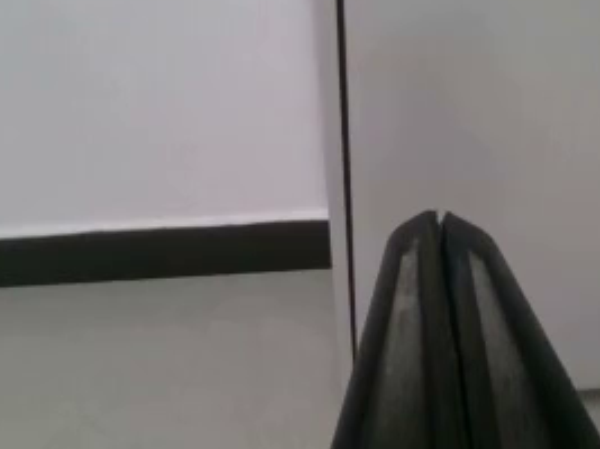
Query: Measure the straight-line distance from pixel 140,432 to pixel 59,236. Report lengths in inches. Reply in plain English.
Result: About 8 inches.
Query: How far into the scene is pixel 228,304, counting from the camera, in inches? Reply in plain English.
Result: It's roughly 28 inches from the lens.
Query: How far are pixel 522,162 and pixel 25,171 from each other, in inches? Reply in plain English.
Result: ~18 inches
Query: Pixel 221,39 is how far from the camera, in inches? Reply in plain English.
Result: 23 inches, roughly.
